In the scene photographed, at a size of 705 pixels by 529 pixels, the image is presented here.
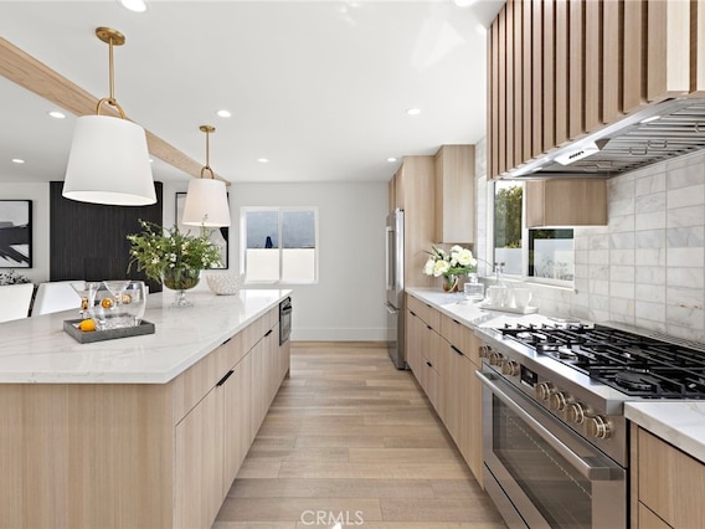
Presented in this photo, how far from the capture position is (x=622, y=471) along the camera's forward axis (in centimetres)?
102

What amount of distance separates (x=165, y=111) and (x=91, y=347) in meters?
2.45

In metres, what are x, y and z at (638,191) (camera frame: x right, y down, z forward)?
(1.33, -0.34, 1.91)

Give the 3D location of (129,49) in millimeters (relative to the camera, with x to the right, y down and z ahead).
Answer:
(-1282, -1238, 2273)

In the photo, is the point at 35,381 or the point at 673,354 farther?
the point at 673,354

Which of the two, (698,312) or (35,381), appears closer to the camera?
(35,381)

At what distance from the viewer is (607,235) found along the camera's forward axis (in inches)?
84.0

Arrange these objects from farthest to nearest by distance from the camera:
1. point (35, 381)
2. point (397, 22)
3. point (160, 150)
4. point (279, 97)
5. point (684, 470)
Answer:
point (160, 150)
point (279, 97)
point (397, 22)
point (35, 381)
point (684, 470)

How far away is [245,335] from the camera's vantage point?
2.31 meters

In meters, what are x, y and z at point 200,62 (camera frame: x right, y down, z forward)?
(-0.94, -1.24, 2.45)

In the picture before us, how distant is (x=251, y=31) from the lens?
2.13 metres

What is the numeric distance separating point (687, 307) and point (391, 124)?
2624mm

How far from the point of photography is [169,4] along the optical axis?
1901 millimetres

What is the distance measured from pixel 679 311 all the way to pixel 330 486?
6.11ft

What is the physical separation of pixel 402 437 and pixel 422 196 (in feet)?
8.98

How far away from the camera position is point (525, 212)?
100 inches

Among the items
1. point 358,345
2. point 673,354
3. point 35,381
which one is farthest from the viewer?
point 358,345

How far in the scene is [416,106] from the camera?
3.18m

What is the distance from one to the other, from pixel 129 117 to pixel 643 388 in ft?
12.8

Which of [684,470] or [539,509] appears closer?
[684,470]

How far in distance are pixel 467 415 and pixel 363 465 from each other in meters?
0.71

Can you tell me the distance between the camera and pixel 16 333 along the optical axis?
5.59 ft

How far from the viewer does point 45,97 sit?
269 cm
